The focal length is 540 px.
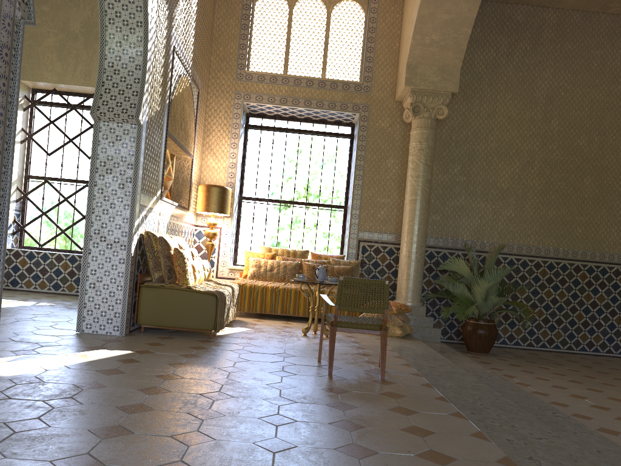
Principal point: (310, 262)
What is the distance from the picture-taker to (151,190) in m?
8.76

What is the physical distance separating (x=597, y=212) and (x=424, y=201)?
456 centimetres

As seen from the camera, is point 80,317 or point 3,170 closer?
point 3,170

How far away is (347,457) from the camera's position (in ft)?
12.5

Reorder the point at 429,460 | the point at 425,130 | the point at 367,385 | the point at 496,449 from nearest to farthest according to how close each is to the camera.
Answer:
the point at 429,460 → the point at 496,449 → the point at 367,385 → the point at 425,130

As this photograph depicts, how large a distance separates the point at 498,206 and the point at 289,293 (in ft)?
18.4

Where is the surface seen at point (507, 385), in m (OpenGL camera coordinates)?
(2.85, -1.77, -7.75)

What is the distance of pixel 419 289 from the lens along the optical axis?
1217 centimetres

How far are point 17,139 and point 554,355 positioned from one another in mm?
13785

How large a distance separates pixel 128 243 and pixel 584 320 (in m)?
10.9

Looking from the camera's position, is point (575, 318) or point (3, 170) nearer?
point (3, 170)

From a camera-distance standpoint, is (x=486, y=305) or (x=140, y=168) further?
(x=486, y=305)

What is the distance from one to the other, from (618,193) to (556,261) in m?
2.25

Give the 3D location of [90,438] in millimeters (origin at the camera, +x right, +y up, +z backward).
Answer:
(-1534, -1220, -3736)

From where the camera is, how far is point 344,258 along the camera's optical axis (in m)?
13.4

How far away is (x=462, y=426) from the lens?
4.83 metres

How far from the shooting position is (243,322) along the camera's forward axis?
1070cm

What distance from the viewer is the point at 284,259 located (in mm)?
12430

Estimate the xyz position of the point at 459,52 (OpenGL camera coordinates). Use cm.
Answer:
(323, 456, -1165)

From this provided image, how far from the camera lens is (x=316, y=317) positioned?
9.86m

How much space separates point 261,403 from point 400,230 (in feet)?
28.5

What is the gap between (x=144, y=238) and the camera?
8522 mm

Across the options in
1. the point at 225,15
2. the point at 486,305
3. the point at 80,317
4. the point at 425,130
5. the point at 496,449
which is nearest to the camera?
the point at 496,449
